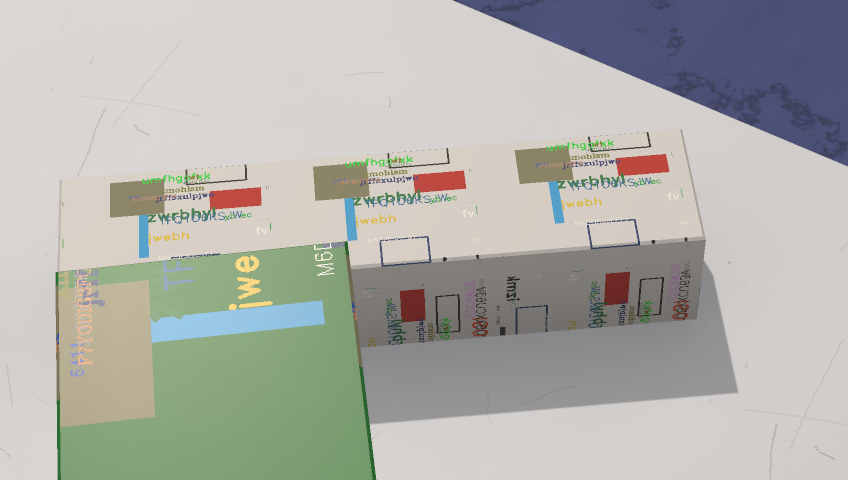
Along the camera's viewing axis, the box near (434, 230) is 26.2 inches out.
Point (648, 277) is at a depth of 26.5 inches.
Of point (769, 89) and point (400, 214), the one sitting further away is point (769, 89).
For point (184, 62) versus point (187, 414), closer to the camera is point (187, 414).
